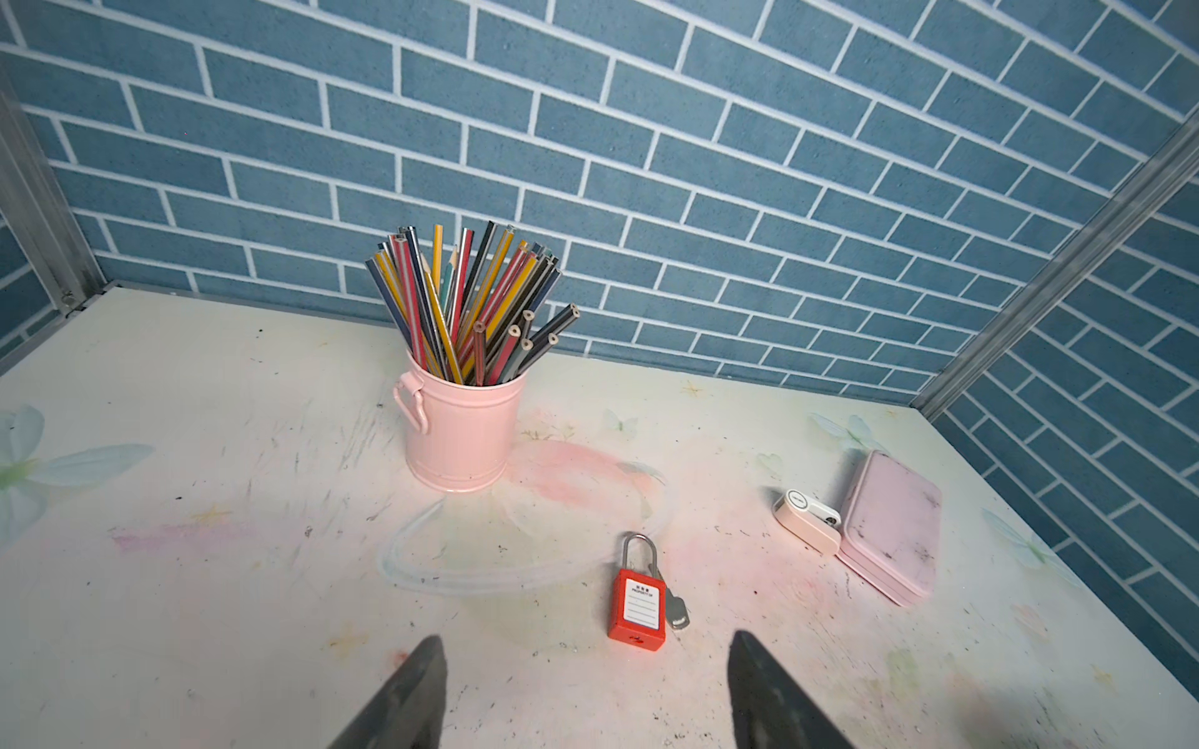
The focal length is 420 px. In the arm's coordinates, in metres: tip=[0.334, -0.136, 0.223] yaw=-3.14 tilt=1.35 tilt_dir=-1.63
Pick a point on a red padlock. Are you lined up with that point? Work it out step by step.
Red padlock: at (637, 606)
Going straight down, the gripper lands: below the image
Gap right in the image ≈ 0.104 m
Gap up in the image ≈ 0.116 m
Image right, in the arm's axes = (cos(yaw), sin(yaw)) = (cos(-3.14), sin(-3.14)) = (-1.000, -0.002)
Image up, in the arm's axes = (-sin(yaw), cos(yaw)) = (0.002, -1.000)
Move = gap right * image right + gap up * image up = 0.104 * (-1.000, -0.002) + 0.116 * (0.002, -1.000) = (-0.104, -0.116) m
Target = tip + move = (0.334, -0.136) + (-0.104, -0.116) = (0.230, -0.252) m
Distance to move = sqrt((-0.104)^2 + (-0.116)^2) = 0.156 m
Lined up (within 0.02 m)? 0.156 >= 0.02, so no
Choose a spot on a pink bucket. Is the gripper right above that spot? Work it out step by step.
Pink bucket: at (461, 431)
Going straight down, the gripper lands: below the image
Gap right in the image ≈ -0.052 m
Gap up in the image ≈ 0.198 m
Image right, in the arm's axes = (cos(yaw), sin(yaw)) = (cos(-3.14), sin(-3.14)) = (-1.000, -0.002)
Image up, in the arm's axes = (-sin(yaw), cos(yaw)) = (0.002, -1.000)
Move = gap right * image right + gap up * image up = -0.052 * (-1.000, -0.002) + 0.198 * (0.002, -1.000) = (0.052, -0.198) m
Target = tip + move = (0.334, -0.136) + (0.052, -0.198) = (0.386, -0.334) m
Distance to move = sqrt(0.052^2 + (-0.198)^2) = 0.205 m
Lined up (within 0.02 m)? 0.205 >= 0.02, so no
